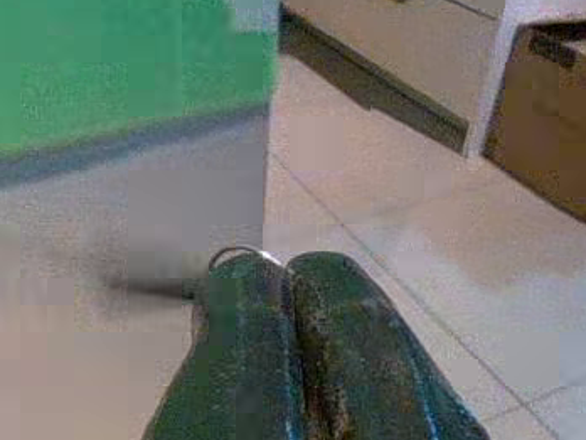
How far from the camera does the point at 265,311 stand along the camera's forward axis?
0.08 metres

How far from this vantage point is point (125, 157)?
1.537 feet

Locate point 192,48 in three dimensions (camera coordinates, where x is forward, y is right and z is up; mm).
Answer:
(450, -67, 113)

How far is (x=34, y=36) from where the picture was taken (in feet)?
1.29

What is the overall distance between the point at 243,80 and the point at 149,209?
117mm

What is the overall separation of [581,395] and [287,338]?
3.425ft

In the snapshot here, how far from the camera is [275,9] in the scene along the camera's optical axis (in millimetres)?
468

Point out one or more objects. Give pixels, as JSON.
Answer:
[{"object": "thin metal ring", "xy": [236, 253]}]

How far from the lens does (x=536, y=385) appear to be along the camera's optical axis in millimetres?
1010

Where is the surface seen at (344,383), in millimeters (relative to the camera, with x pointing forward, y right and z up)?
(67, 5, -16)

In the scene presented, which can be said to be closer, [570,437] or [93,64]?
[93,64]

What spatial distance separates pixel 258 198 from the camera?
0.55 metres

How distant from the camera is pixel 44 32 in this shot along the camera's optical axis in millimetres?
396

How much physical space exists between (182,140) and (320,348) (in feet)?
1.40

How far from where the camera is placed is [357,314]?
2.95 inches
